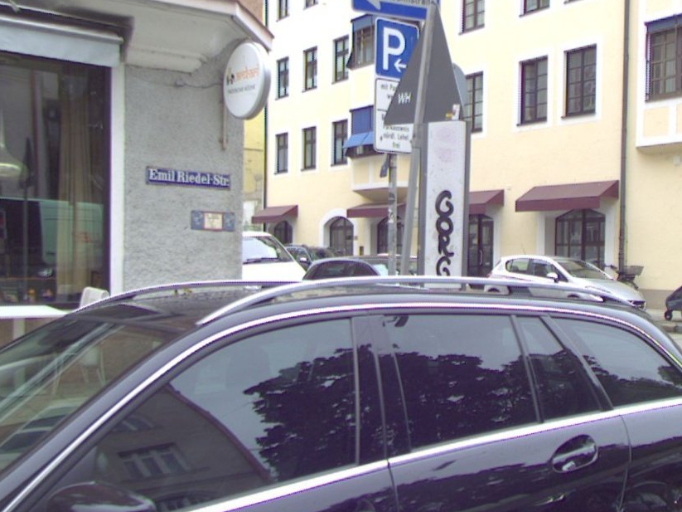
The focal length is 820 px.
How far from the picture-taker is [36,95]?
38.8 ft

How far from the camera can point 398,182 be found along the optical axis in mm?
5892

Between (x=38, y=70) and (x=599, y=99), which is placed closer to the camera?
(x=38, y=70)

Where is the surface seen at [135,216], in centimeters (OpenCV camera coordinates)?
(-216, -40, 876)

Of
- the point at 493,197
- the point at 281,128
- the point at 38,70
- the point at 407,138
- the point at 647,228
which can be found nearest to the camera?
the point at 407,138

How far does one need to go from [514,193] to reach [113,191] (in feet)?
58.7

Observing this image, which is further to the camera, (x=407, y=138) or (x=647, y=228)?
(x=647, y=228)

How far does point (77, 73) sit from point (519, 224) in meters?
17.6

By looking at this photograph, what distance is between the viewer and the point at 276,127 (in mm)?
36853

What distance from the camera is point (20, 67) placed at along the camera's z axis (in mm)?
10035

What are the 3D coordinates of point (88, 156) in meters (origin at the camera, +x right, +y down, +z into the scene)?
(-2.75, -1.04, 9.12)

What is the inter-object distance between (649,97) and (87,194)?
1582 centimetres

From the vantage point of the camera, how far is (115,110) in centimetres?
866

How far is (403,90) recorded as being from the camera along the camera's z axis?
5.44 meters

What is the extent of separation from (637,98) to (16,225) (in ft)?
50.9

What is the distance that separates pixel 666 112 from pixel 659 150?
3.35 feet

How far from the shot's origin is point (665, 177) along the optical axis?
67.2 ft

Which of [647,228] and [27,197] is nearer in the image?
[27,197]

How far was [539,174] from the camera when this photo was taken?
2397 centimetres

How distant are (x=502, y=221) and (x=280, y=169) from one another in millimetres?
14111

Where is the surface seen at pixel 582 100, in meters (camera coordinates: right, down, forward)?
(6.85, -4.21, 23.08)

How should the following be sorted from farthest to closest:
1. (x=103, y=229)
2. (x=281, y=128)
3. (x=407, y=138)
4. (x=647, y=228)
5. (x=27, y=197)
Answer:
(x=281, y=128), (x=647, y=228), (x=27, y=197), (x=103, y=229), (x=407, y=138)

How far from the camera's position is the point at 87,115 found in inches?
359
